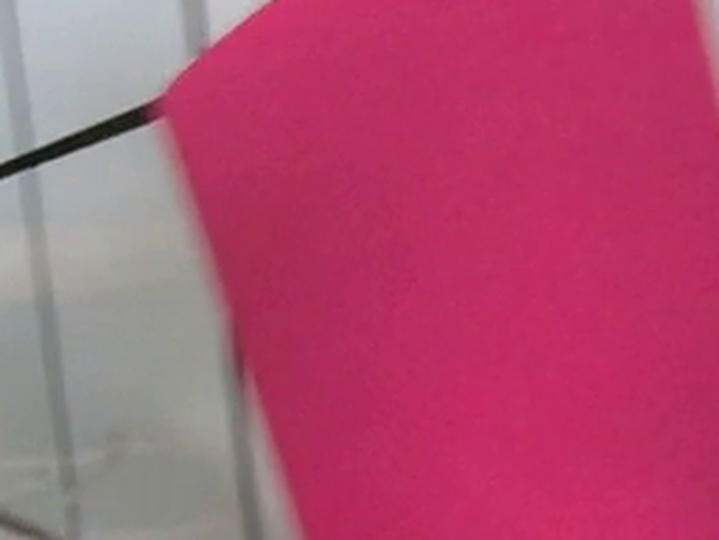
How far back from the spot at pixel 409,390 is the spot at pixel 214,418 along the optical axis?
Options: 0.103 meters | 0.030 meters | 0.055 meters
0.055 meters
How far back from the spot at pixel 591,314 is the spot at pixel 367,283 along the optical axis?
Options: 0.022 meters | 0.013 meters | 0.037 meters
0.037 meters
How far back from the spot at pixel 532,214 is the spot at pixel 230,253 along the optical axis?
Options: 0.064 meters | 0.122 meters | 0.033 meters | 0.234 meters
0.064 meters
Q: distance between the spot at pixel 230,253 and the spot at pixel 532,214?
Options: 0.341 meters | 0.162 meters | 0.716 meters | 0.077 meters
0.077 meters
